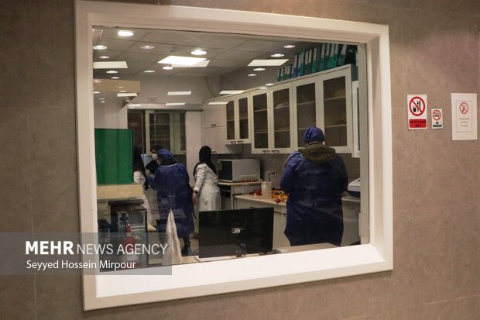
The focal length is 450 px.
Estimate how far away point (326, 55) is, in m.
4.336
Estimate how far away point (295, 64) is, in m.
4.848
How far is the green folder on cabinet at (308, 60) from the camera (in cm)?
455.1
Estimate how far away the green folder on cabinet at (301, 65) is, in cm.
468.8
